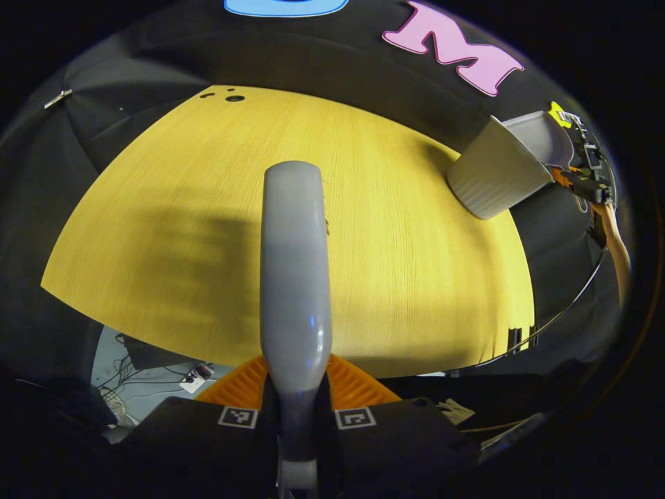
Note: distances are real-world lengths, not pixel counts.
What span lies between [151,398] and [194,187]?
1049mm

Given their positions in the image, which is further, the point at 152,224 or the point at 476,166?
the point at 476,166

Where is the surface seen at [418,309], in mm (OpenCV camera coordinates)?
(133, 100, 307)

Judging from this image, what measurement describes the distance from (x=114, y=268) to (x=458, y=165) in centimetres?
71.7

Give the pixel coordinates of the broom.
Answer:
[294, 277]

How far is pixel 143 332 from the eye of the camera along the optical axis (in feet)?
0.551

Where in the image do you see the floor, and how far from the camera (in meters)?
(147, 377), 0.539 meters

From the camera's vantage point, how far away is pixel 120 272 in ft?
0.596

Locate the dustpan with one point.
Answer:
[548,134]

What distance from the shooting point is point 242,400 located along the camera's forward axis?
0.234 ft

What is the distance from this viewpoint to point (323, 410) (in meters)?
0.072

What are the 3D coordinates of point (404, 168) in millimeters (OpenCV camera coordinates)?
(173, -213, 469)

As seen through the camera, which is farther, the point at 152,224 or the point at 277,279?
the point at 152,224

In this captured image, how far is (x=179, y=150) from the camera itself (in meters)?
0.288

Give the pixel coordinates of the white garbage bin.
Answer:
[490, 176]

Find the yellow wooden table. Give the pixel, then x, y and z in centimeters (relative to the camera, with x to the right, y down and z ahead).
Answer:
[188,229], at (-18.3, -3.0, 24.1)

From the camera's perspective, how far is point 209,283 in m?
0.224

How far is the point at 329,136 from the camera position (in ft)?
1.418

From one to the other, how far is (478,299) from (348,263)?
0.298m

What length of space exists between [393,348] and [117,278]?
38.0 centimetres

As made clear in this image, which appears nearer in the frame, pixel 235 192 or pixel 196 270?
pixel 196 270

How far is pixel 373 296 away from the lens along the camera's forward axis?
11.44 inches
